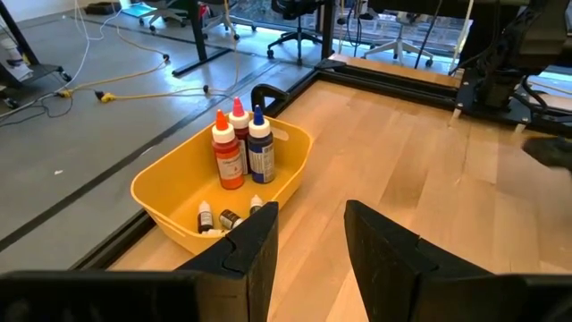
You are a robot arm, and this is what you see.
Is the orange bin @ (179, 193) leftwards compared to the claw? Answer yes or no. yes
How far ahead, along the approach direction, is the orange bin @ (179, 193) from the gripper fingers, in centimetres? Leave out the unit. 25.3
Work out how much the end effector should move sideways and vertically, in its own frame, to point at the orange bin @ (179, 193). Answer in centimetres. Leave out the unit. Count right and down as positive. -15.8, 11.5
